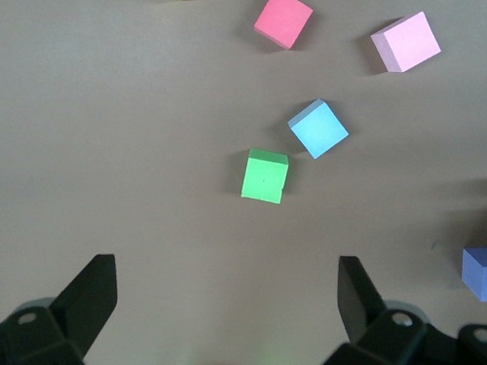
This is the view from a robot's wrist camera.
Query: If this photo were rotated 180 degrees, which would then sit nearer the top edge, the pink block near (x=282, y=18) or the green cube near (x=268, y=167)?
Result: the green cube
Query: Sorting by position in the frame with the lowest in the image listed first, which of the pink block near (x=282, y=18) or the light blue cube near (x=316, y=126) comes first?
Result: the light blue cube
